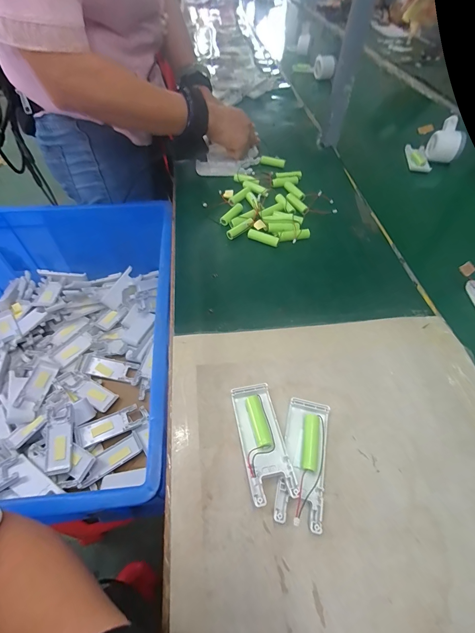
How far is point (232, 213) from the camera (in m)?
0.465
